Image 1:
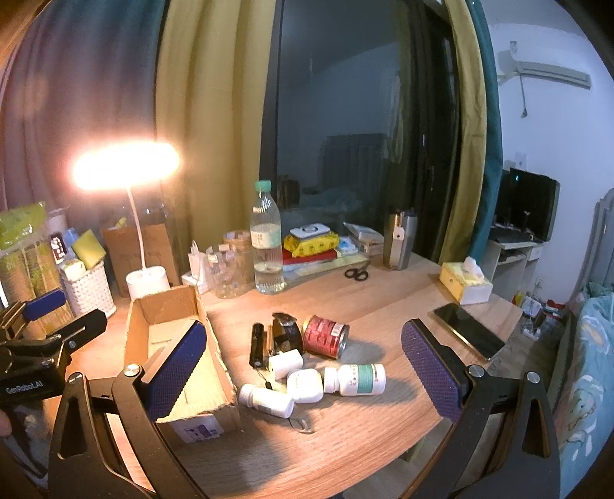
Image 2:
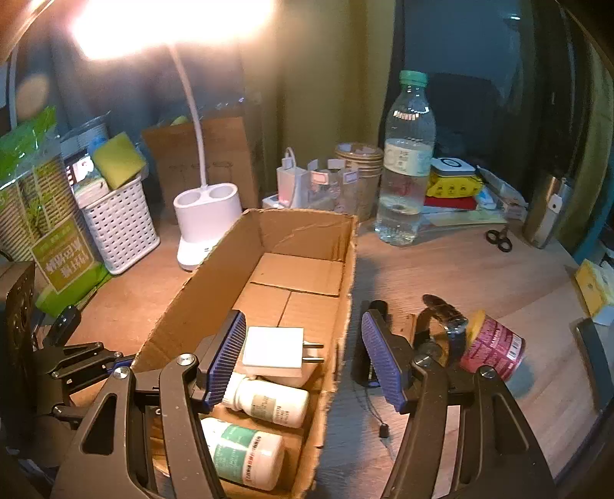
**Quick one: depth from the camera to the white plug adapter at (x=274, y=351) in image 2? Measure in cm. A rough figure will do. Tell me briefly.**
15 centimeters.

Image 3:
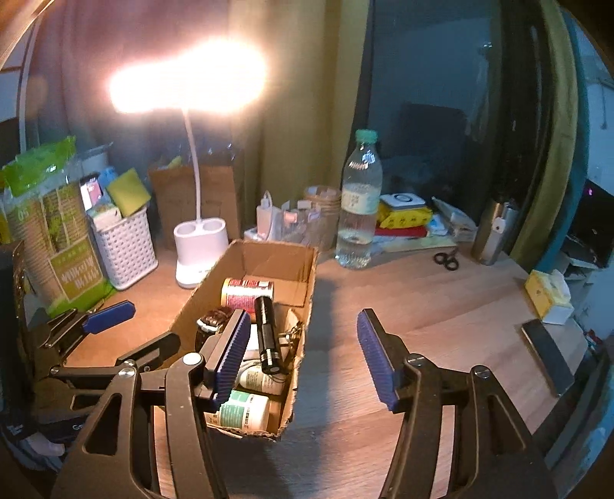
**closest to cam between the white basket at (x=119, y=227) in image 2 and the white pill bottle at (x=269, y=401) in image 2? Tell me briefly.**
It looks like the white pill bottle is nearer.

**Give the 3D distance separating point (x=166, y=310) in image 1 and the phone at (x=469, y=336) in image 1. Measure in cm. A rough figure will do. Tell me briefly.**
Around 55 centimeters.

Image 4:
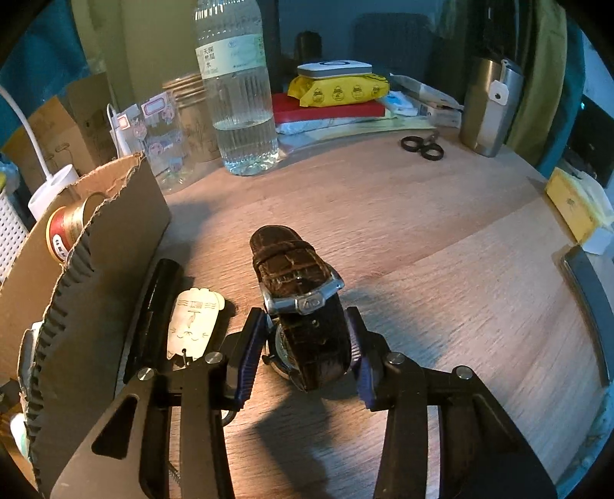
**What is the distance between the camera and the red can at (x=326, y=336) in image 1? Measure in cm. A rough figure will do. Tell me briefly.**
31 centimeters from the camera.

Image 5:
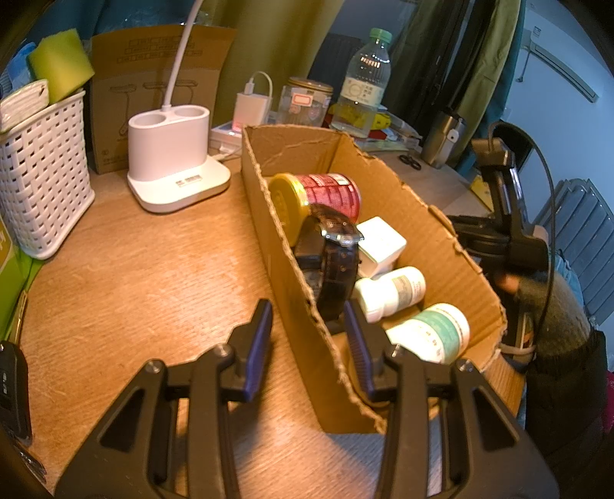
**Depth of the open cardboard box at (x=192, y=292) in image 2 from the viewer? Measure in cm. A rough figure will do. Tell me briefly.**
Looks like 18 centimeters.

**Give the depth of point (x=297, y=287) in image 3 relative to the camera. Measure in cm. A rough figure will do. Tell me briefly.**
About 35 centimeters from the camera.

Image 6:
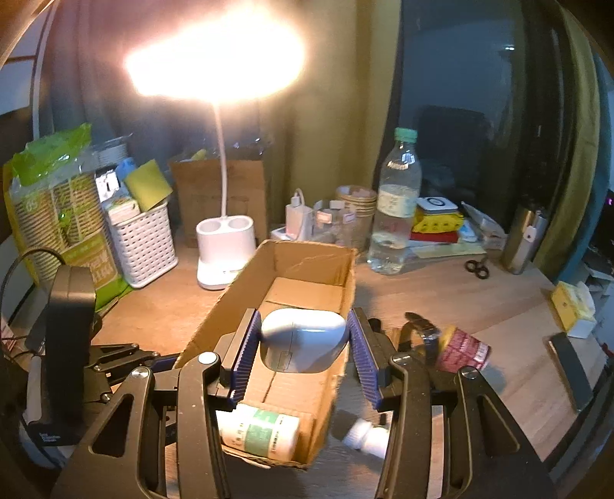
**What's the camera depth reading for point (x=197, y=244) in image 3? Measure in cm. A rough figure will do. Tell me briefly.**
Approximately 35 centimeters.

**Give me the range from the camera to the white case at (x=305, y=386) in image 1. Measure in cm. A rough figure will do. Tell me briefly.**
About 25 centimeters from the camera.

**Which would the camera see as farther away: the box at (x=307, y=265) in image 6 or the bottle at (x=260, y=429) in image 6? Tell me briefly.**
That's the box.

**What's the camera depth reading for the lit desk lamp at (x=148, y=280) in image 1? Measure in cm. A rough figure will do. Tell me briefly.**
About 39 centimeters from the camera.

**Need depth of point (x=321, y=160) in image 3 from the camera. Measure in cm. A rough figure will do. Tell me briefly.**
It's about 49 centimeters away.

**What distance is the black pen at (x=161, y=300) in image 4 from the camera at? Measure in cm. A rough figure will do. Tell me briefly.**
Roughly 12 centimeters from the viewpoint.

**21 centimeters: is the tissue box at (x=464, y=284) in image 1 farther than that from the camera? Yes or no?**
yes

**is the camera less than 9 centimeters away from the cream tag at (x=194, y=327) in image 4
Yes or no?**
no

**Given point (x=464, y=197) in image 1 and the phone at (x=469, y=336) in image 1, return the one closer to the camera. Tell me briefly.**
The phone at (x=469, y=336) in image 1, I think.

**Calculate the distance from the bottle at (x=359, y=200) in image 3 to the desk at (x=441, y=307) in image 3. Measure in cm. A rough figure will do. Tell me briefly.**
Approximately 22 centimeters.

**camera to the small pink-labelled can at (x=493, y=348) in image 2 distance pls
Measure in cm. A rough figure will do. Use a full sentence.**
The camera is 13 centimeters from the small pink-labelled can at (x=493, y=348) in image 2.

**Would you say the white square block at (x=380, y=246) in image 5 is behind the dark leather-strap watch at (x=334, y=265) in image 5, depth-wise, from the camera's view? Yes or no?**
yes

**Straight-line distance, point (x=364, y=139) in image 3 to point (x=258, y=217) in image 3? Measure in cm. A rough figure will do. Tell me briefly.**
~23 centimeters

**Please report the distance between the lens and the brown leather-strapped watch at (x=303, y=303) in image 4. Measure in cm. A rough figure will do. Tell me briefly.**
Close to 8 centimeters.

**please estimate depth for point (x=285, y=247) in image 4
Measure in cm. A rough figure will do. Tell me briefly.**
10 centimeters, roughly.

